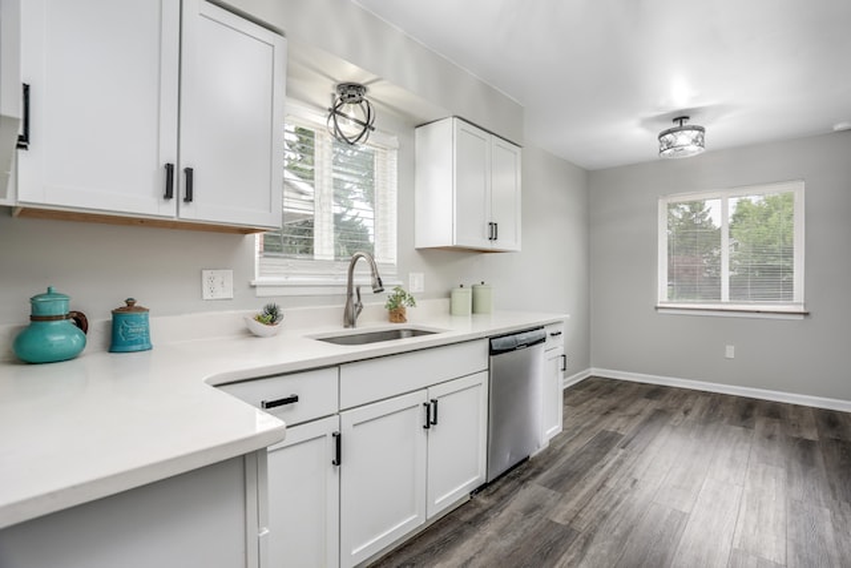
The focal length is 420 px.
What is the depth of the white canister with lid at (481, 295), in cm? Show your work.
Endpoints: (481, 281), (481, 314)
Physical size ≈ 23.4 cm
Size in the image = 314 - 281 = 33 px
Depth = focal length × physical size / size in the image = 420 × 23.4 / 33 = 297.8 cm
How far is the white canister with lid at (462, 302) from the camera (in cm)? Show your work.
Endpoints: (460, 284), (460, 316)
Physical size ≈ 21.4 cm
Size in the image = 316 - 284 = 32 px
Depth = focal length × physical size / size in the image = 420 × 21.4 / 32 = 280.9 cm
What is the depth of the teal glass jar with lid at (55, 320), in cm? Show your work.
Endpoints: (50, 286), (50, 363)
Physical size ≈ 22.6 cm
Size in the image = 363 - 286 = 77 px
Depth = focal length × physical size / size in the image = 420 × 22.6 / 77 = 123.3 cm
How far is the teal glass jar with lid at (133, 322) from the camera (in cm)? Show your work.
Endpoints: (129, 297), (129, 352)
Physical size ≈ 18.6 cm
Size in the image = 352 - 297 = 55 px
Depth = focal length × physical size / size in the image = 420 × 18.6 / 55 = 142.0 cm
